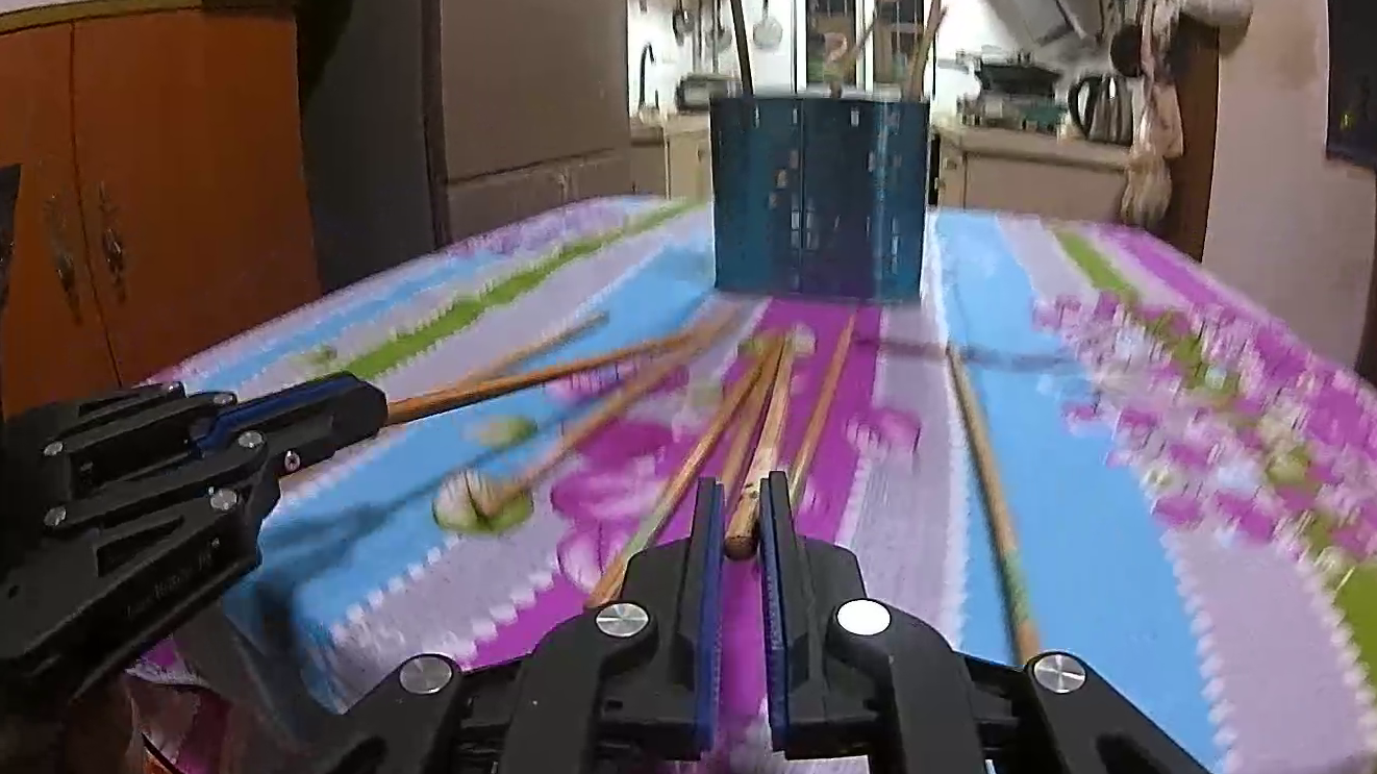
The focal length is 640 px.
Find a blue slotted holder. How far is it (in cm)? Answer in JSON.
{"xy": [818, 180], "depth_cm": 40.5}
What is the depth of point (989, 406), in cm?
27.8
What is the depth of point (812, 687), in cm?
6.5
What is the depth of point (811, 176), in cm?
40.4
